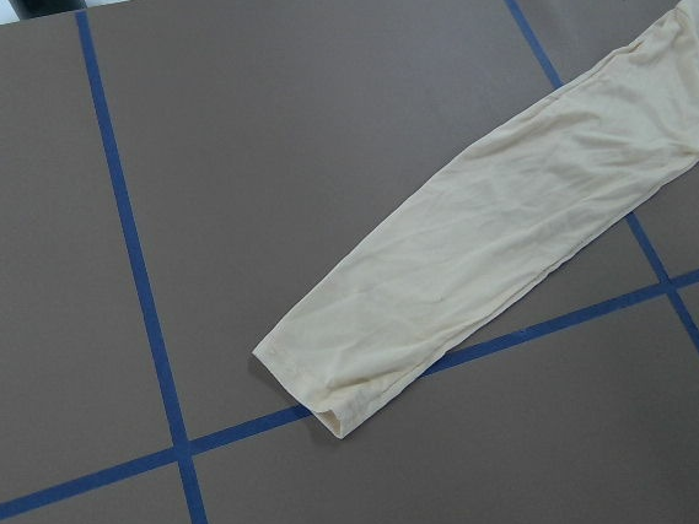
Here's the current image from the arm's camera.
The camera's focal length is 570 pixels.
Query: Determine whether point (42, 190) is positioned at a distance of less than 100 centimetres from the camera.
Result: Yes
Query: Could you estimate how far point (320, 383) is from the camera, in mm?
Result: The estimated depth of point (320, 383) from the camera is 415 millimetres.
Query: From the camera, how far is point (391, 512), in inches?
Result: In camera coordinates, point (391, 512) has a depth of 15.5 inches.
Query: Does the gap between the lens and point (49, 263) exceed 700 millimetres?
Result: No
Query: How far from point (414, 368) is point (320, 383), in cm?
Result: The 3D distance between point (320, 383) and point (414, 368) comes to 7.2 centimetres.
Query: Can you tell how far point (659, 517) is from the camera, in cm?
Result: The estimated depth of point (659, 517) from the camera is 41.2 centimetres.
